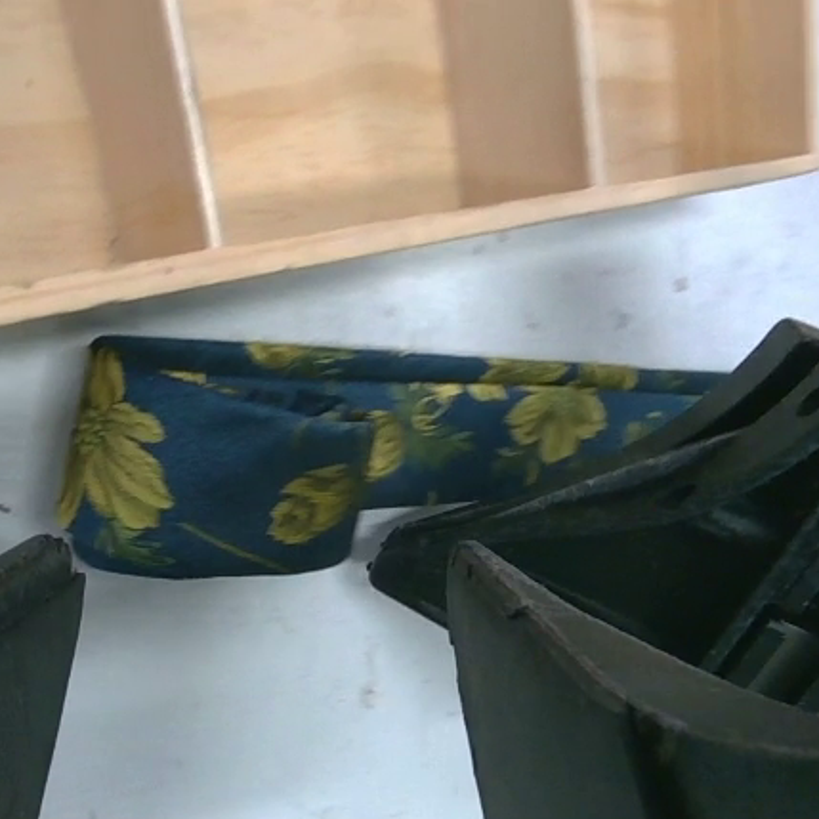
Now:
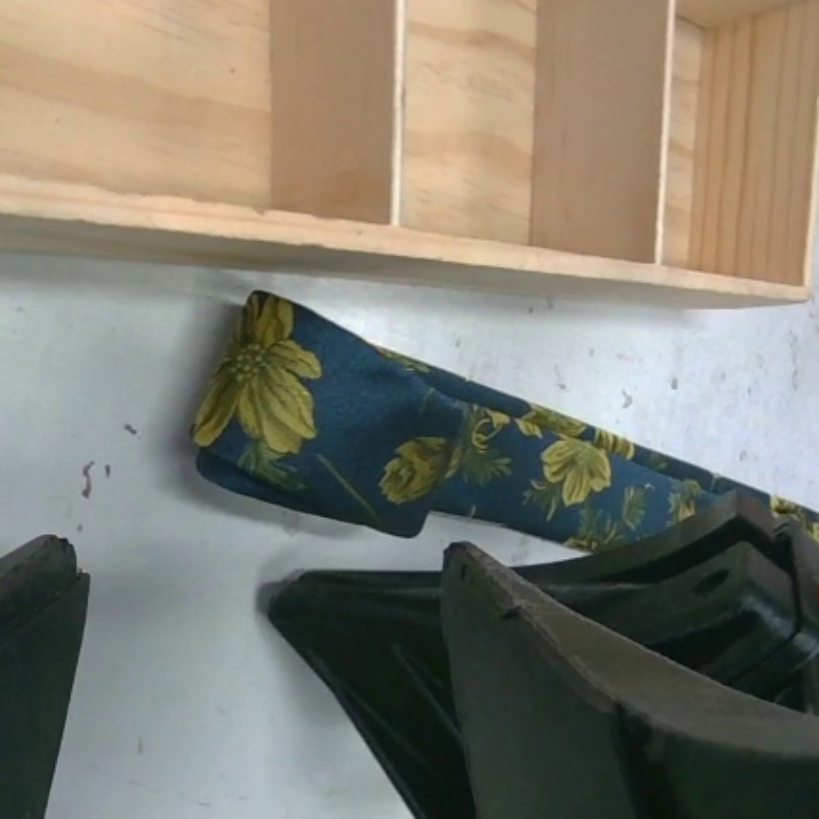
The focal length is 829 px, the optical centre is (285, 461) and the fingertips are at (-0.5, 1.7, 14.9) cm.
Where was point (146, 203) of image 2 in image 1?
out of view
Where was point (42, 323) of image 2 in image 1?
out of view
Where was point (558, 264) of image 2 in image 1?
[457, 226]
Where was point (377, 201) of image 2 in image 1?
[193, 220]
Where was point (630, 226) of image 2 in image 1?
[562, 144]
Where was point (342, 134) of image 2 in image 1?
[149, 145]
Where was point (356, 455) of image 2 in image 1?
[227, 512]
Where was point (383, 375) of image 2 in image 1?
[238, 422]
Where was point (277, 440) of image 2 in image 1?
[132, 516]
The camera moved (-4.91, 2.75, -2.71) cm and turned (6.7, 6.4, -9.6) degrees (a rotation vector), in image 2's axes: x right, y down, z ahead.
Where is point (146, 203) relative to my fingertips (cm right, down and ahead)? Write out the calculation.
Match in image 1: out of view, so can't triangulate
Depth by eye ≈ 14.7 cm
Right of the camera = (x - centre x) * depth / focal length = (146 - 285) * 14.7 / 829 = -2.5 cm
Down from the camera = (y - centre y) * depth / focal length = (203 - 461) * 14.7 / 829 = -4.6 cm
Offset = (right, down, depth) - fingertips = (-2.5, -4.6, 14.7) - (-0.5, 1.7, 14.9) = (-2.0, -6.3, -0.2) cm
Between the fingers? no
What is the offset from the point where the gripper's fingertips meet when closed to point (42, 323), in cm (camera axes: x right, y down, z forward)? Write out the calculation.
Match in image 1: out of view, so can't triangulate
Depth by eye ≈ 18.9 cm
Right of the camera = (x - centre x) * depth / focal length = (42 - 285) * 18.9 / 829 = -5.5 cm
Down from the camera = (y - centre y) * depth / focal length = (323 - 461) * 18.9 / 829 = -3.1 cm
Offset = (right, down, depth) - fingertips = (-5.5, -3.1, 18.9) - (-0.5, 1.7, 14.9) = (-5.0, -4.8, 4.0) cm
Between the fingers? no
